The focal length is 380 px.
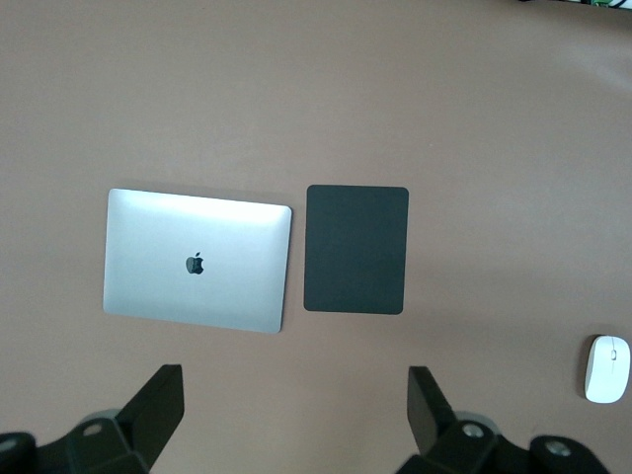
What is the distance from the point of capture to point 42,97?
2.055 ft

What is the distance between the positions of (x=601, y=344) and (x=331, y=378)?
436mm

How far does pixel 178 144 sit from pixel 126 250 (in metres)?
0.195

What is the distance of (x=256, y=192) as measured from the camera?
62.4 cm

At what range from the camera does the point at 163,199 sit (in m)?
0.624

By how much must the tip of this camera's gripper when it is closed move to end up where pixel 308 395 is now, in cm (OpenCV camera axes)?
(-0.8, 20.0, 48.4)

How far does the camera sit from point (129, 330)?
0.652 metres

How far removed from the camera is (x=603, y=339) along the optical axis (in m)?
0.604

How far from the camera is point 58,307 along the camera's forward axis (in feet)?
2.144

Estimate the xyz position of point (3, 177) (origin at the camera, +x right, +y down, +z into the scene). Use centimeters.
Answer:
(-53.2, -10.8, 63.9)

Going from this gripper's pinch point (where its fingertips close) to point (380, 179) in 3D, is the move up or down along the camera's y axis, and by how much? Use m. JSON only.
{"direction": "up", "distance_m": 0.162}

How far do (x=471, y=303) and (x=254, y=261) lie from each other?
1.187ft

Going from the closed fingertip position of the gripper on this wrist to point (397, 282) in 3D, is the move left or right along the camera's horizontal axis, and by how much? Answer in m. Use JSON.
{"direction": "right", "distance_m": 0.138}

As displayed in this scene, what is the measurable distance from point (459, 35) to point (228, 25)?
0.365 m

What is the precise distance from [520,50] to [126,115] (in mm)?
637

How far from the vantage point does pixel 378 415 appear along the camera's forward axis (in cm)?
64.6

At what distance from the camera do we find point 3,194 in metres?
0.642

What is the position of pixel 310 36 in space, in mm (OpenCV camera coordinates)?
(-14, -325, 603)

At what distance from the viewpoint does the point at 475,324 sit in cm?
62.8

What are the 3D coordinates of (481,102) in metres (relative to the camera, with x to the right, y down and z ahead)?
(0.256, -0.219, 0.600)

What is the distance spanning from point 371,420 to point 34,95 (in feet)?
2.565

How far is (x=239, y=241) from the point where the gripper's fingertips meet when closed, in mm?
477
